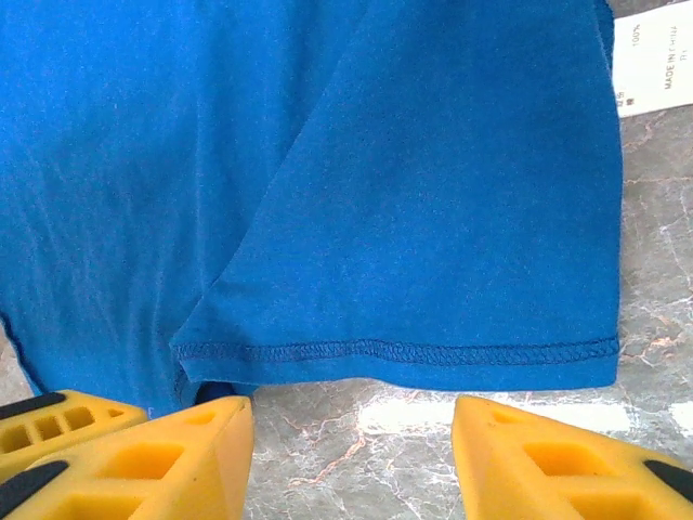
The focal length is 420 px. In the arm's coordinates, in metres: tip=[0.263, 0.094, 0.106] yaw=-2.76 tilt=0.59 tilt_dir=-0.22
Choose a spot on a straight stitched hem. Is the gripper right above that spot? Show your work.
Straight stitched hem: at (412, 350)
Where the gripper would land: (457, 318)
Offset right in the picture ≈ -0.018 m
Offset up in the picture ≈ -0.015 m
Picture right, in the arm's axes = (cos(yaw), sin(yaw)) = (cos(-2.76), sin(-2.76)) = (-0.928, -0.372)
Picture up, in the arm's axes = (-sin(yaw), cos(yaw)) = (0.372, -0.928)
Move = offset right × picture right + offset up × picture up = -0.018 × (-0.928, -0.372) + (-0.015) × (0.372, -0.928) = (0.011, 0.021) m
New position = tip + move = (0.263, 0.094) + (0.011, 0.021) = (0.274, 0.115) m
Distance to move = √(0.011² + 0.021²) = 0.024 m
Lined up (within 0.02 m)? 0.024 ≥ 0.02, so no
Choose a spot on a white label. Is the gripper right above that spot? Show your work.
White label: at (653, 60)
Where the gripper would land: (457, 318)
Offset right in the picture ≈ 0.058 m
Offset up in the picture ≈ 0.091 m
Picture right, in the arm's axes = (cos(yaw), sin(yaw)) = (cos(-2.76), sin(-2.76)) = (-0.928, -0.372)
Picture up, in the arm's axes = (-sin(yaw), cos(yaw)) = (0.372, -0.928)
Move = offset right × picture right + offset up × picture up = 0.058 × (-0.928, -0.372) + 0.091 × (0.372, -0.928) = (-0.020, -0.106) m
New position = tip + move = (0.263, 0.094) + (-0.020, -0.106) = (0.243, -0.012) m
Distance to move = √((-0.020)² + (-0.106)²) = 0.108 m
Lined up (within 0.02 m)? 0.108 ≥ 0.02, so no
